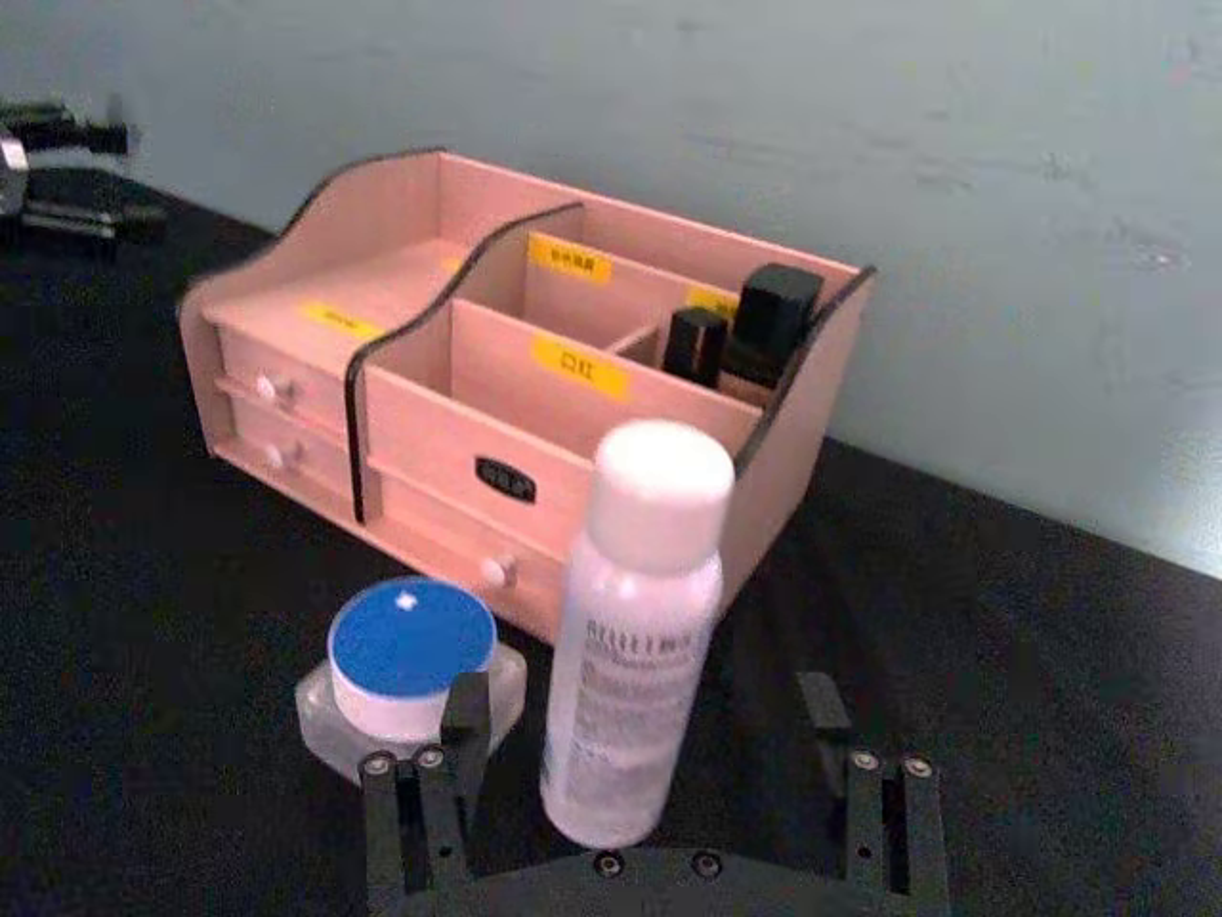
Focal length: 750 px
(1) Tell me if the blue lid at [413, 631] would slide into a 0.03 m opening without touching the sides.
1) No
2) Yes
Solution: 1)
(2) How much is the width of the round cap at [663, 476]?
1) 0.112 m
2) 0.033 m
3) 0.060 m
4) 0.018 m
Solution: 2)
